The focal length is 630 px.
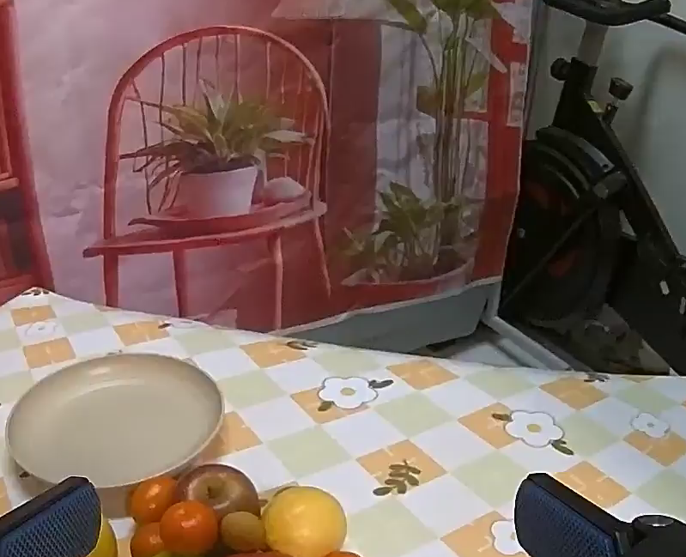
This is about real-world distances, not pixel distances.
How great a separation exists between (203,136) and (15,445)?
692mm

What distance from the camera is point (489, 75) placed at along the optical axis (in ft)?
4.34

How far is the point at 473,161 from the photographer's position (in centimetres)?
138.6

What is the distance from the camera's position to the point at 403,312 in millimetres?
1452

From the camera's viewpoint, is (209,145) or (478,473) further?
(209,145)

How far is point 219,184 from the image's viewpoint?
110.9 cm

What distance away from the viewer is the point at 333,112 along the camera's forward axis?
3.851 feet

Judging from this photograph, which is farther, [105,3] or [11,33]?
[105,3]

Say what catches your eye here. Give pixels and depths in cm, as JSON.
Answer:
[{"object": "worktop", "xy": [509, 409], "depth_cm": 59.6}, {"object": "plate", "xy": [114, 422], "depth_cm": 54.7}, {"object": "yellow fruit", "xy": [305, 525], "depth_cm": 39.2}]

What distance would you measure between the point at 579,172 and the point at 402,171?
17.19 inches

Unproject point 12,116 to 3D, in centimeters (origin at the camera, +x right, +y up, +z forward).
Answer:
(-50.0, 25.8, 86.9)

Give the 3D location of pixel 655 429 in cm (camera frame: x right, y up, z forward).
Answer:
(30.7, -14.1, 56.1)

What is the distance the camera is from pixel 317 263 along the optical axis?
4.206 ft

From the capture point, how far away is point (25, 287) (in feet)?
3.20

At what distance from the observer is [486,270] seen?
1.53 m

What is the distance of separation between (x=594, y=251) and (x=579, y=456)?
98.8 centimetres

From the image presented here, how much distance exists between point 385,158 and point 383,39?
0.24 meters

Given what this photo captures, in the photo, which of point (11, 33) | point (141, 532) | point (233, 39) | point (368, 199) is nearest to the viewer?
point (141, 532)
